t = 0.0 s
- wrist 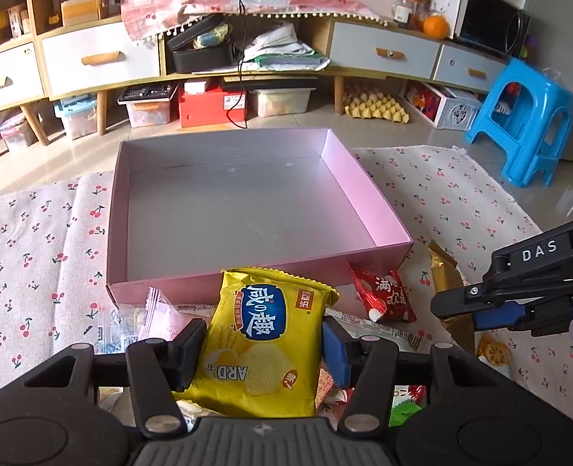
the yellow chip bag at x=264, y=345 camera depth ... 126 mm
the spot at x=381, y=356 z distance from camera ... 91 mm
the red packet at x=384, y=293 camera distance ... 260 mm
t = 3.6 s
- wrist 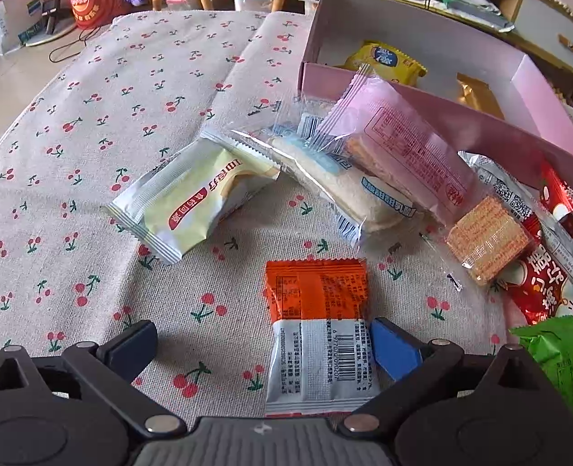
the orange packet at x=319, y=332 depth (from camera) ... 143 mm
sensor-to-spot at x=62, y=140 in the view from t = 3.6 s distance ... 212 mm
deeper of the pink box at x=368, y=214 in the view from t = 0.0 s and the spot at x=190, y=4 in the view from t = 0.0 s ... the spot at x=190, y=4 in the view from t = 0.0 s
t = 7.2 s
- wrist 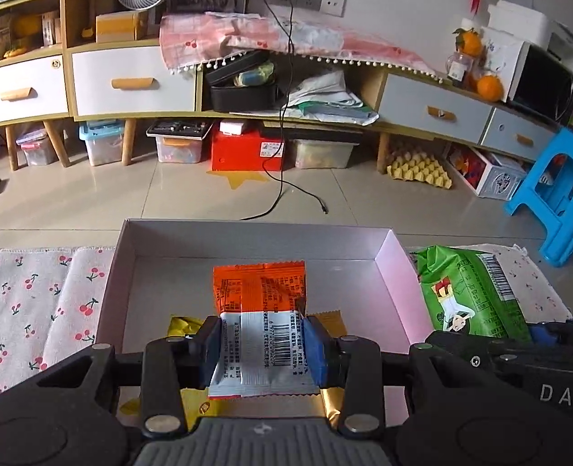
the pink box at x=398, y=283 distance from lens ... 302 mm
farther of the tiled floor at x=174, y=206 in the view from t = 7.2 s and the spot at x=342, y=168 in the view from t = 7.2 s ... the spot at x=342, y=168 in the view from t = 7.2 s
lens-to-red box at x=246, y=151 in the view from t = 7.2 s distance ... 1002 mm
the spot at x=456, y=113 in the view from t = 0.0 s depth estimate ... 1295 mm
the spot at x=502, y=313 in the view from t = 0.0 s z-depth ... 192 mm
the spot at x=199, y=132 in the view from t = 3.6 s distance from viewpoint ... 218 mm
